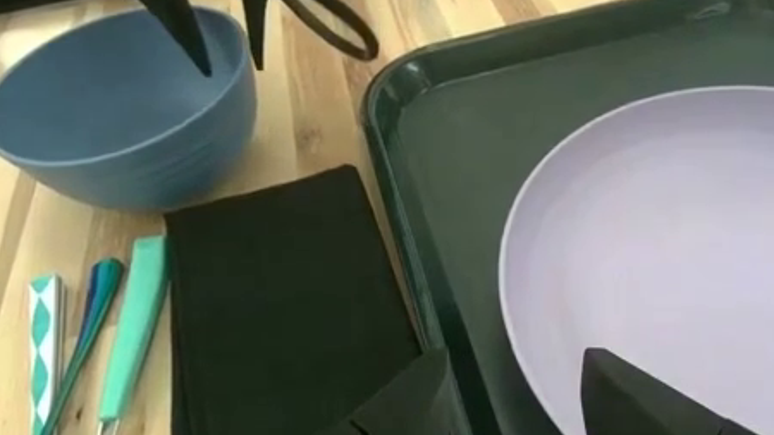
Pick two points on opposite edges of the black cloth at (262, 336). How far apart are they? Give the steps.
Real size ≈ 12.1 cm
Edge pixels: (174, 361), (402, 299)
Size in pixels = sqrt((402 - 174)^2 + (361 - 299)^2) = 236 px
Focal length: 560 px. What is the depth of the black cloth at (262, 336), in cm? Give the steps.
Distance = focal length * real size / size in pixels = 560 * 12.1 / 236 = 28.7 cm
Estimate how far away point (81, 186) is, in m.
0.299
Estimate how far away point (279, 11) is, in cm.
49.2
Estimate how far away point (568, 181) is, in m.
0.304
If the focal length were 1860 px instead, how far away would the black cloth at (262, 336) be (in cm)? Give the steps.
Distance = focal length * real size / size in pixels = 1860 * 12.1 / 236 = 95.4 cm
